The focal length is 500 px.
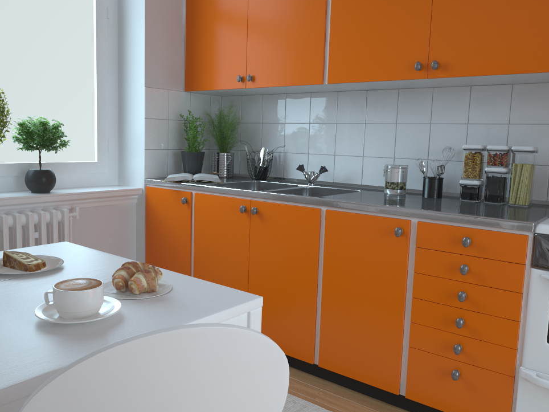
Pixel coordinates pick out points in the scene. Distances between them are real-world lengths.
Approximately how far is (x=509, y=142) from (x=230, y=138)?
1.65 metres

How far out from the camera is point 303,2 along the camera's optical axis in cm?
263

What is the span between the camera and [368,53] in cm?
244

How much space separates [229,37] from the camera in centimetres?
296

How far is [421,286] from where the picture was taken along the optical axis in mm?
2054

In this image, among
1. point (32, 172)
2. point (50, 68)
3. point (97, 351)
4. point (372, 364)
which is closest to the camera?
point (97, 351)

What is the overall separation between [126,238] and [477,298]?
2.06 metres

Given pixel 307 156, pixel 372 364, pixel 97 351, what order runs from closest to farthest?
pixel 97 351, pixel 372 364, pixel 307 156

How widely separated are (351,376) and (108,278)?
1.42m

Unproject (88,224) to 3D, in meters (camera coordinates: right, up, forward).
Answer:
(-1.07, -0.11, 2.88)

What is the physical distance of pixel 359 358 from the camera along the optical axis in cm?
225

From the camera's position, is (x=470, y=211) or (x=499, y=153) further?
(x=499, y=153)

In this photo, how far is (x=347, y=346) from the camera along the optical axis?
229 cm

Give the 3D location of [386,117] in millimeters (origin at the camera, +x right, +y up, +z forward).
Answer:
(616, 485, 2794)

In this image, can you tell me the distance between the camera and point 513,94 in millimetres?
2405

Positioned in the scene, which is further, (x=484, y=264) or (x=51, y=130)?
(x=51, y=130)

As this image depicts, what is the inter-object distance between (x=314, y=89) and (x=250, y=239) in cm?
95

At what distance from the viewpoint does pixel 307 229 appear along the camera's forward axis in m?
2.36

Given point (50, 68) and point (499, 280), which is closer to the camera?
point (499, 280)

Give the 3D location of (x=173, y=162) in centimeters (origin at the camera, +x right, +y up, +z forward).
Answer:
(-65, 28, 323)

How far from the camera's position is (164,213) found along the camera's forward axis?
2974mm

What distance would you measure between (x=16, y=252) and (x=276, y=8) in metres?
1.98

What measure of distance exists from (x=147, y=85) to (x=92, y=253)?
69.6 inches
